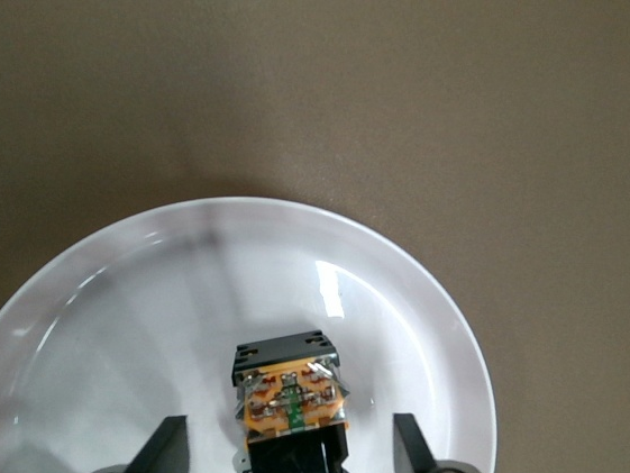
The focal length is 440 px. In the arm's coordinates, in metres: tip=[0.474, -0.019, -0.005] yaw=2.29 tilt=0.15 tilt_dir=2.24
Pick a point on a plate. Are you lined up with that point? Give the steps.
Plate: at (117, 339)
Where the gripper would land: (289, 429)
Offset right in the image ≈ -0.060 m
Offset up in the image ≈ 0.038 m
Image right, in the arm's axes = (cos(yaw), sin(yaw)) = (cos(2.29), sin(2.29)) = (-0.659, 0.752)
Image up, in the arm's axes = (-sin(yaw), cos(yaw)) = (-0.752, -0.659)
Move = offset right · image right + offset up · image up = -0.060 · (-0.659, 0.752) + 0.038 · (-0.752, -0.659) = (0.011, -0.070) m
New position = tip + move = (0.474, -0.019) + (0.011, -0.070) = (0.485, -0.089) m
Distance to move = √(0.011² + (-0.070)²) = 0.071 m
Lined up (within 0.02 m)? 0.071 ≥ 0.02, so no
